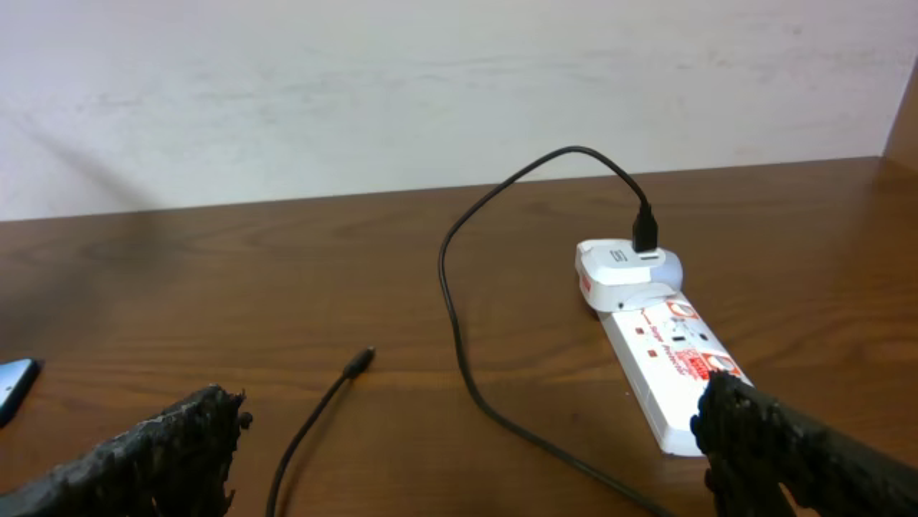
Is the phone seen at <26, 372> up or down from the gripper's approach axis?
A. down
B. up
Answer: A
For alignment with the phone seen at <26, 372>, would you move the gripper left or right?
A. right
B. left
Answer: B
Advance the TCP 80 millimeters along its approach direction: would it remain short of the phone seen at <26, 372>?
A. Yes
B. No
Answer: A
